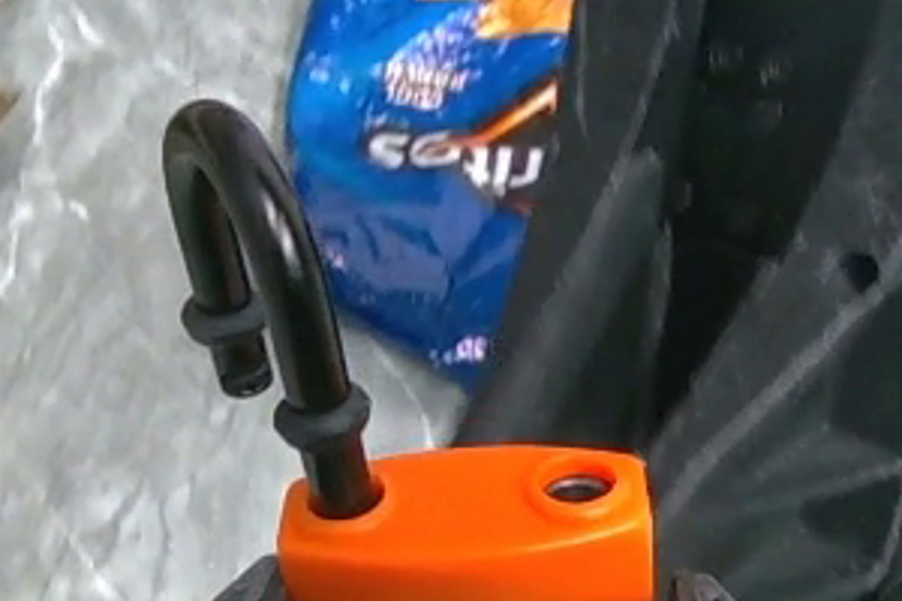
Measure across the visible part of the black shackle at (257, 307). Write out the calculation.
True size ≈ 4.4 cm
Edges: (189, 107), (327, 514)
Apparent size = √((327 - 189)² + (514 - 107)²) = 430 px
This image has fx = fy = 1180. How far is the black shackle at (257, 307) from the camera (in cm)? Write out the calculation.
Depth = focal length · true size / apparent size = 1180 · 4.4 / 430 = 12.1 cm
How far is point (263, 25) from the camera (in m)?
0.540
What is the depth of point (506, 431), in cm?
18.5
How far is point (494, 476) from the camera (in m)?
0.137
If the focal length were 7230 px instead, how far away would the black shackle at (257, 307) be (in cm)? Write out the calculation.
Depth = focal length · true size / apparent size = 7230 · 4.4 / 430 = 74.0 cm
